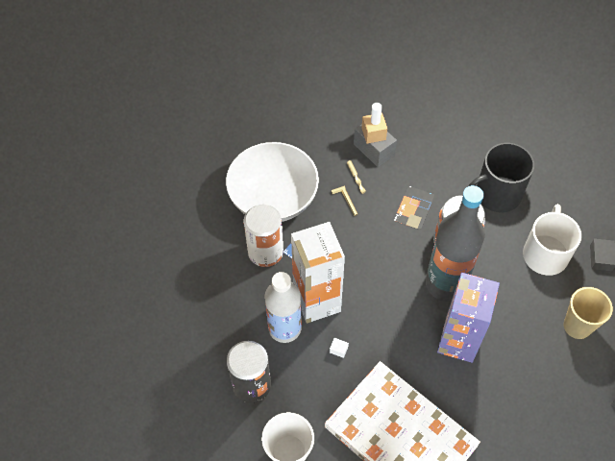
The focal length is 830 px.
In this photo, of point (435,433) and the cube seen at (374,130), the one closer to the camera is point (435,433).
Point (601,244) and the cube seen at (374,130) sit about 0.5m from each other.
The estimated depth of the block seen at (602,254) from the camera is 1.5m.
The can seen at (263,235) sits 1.4m from the camera.
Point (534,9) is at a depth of 1.9m.
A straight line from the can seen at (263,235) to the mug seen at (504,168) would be 0.5m long.
